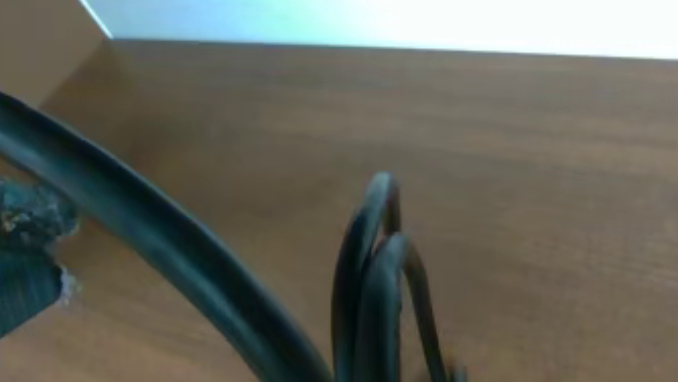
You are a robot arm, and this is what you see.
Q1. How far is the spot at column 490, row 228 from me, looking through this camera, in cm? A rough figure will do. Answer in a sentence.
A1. The spot at column 490, row 228 appears at a camera distance of 56 centimeters.

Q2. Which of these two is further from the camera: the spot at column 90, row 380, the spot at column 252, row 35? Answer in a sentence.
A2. Of the two, the spot at column 90, row 380 and the spot at column 252, row 35, the farther is the spot at column 252, row 35.

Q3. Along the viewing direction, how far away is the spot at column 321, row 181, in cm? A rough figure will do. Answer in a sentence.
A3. The depth of the spot at column 321, row 181 is 68 centimeters.

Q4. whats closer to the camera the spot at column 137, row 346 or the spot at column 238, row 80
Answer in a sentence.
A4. Checking the spot at column 137, row 346 against the spot at column 238, row 80, the one with less depth is the spot at column 137, row 346.

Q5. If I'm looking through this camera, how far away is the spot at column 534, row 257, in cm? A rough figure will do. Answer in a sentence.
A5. The camera is separated from the spot at column 534, row 257 by 52 centimeters.

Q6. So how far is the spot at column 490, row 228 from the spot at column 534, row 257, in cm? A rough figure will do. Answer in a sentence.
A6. A string stretched from the spot at column 490, row 228 to the spot at column 534, row 257 would measure 5 centimeters.

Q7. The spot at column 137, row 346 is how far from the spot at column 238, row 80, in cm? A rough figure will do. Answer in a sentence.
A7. Taking depth into account, the spot at column 238, row 80 and the spot at column 137, row 346 are 39 centimeters apart.

